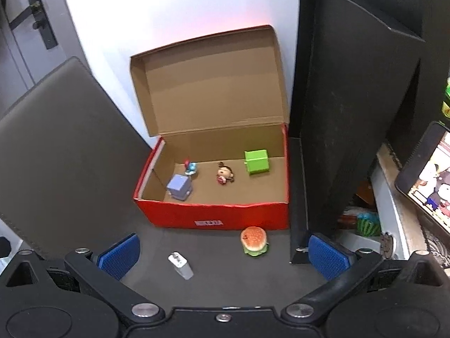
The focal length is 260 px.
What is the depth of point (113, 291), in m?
0.06
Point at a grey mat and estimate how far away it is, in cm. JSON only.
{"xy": [50, 150], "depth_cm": 43.1}
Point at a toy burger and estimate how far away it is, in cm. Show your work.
Pixel: (254, 241)
Opposite edges: (251, 226), (257, 256)
Size in pixels = sqrt((257 - 251)**2 + (256 - 226)**2) = 31 px
Actual size ~ 5.8 cm
Distance = focal length * actual size / size in pixels = 260 * 5.8 / 31 = 48.6 cm
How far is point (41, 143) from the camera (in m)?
0.42
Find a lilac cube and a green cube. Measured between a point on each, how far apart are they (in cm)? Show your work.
Lilac cube: at (179, 187), depth ~ 58.5 cm
Green cube: at (256, 161), depth ~ 58.8 cm
Offset in the image plane ~ 18.1 cm
Depth offset = 58.8 - 58.5 = 0.3 cm
Straight-line distance = sqrt(offset in the image plane**2 + depth offset**2) = sqrt(18.1**2 + 0.3**2) = 18.1 cm
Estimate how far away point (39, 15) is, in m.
0.46
